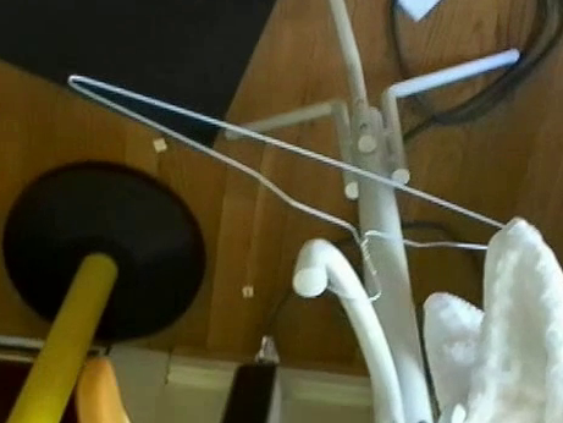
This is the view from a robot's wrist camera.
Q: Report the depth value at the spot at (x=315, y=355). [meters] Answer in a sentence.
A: Looking through the camera, the spot at (x=315, y=355) is about 1.698 meters away.
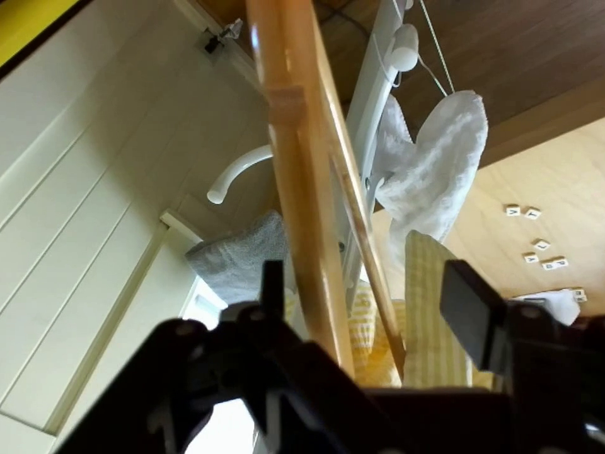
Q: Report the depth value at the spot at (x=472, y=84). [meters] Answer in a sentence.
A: Looking through the camera, the spot at (x=472, y=84) is about 1.379 meters away.
